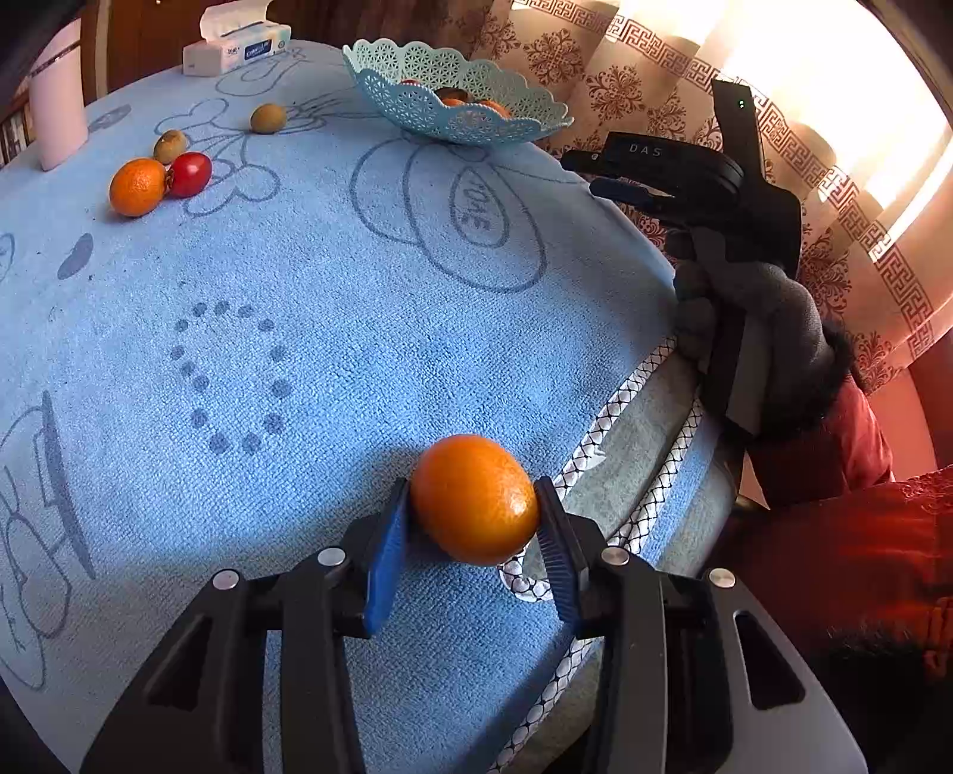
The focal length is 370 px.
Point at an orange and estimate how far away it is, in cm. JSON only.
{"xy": [471, 495], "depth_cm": 9.9}
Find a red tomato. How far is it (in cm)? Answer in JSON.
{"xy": [193, 175], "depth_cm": 13.6}
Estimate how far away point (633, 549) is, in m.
0.13
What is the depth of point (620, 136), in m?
0.17
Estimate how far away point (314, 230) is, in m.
0.16
